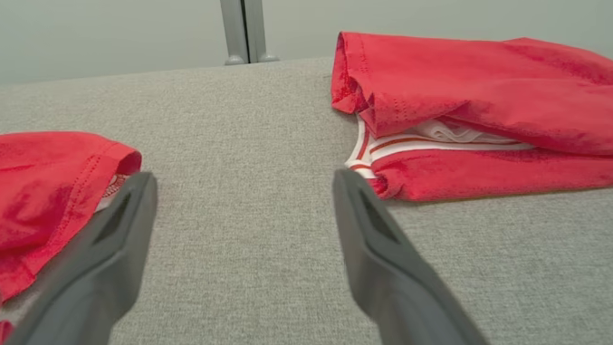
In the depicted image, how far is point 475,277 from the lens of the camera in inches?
9.85

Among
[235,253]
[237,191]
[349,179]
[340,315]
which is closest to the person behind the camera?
[349,179]

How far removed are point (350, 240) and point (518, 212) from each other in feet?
0.721

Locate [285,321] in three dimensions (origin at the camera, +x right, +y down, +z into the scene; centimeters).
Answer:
(-1.1, 7.4, 22.7)

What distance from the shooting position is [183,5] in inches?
30.69

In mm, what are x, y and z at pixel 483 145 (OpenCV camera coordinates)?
(112, -18, 313)

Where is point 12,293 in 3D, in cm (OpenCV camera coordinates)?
(-15.9, 6.7, 22.4)

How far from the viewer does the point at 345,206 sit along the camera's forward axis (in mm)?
100

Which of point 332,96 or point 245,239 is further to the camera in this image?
point 332,96

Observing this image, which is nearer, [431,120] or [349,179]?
[349,179]

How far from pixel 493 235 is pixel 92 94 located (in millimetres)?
383

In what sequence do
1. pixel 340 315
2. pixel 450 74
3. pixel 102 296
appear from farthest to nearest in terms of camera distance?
pixel 450 74 > pixel 340 315 > pixel 102 296

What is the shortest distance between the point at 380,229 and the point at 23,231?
0.728ft

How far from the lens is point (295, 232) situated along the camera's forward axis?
27.0 centimetres

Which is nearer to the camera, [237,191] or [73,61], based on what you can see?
[237,191]

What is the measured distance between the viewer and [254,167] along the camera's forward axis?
1.042 ft

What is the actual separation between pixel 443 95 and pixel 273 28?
1.914 ft

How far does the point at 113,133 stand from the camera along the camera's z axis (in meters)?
0.361

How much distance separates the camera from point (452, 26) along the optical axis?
824 mm

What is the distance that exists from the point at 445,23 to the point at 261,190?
654 millimetres

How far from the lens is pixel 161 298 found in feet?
0.770

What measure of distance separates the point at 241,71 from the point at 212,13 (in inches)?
14.90

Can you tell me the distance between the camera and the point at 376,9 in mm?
804
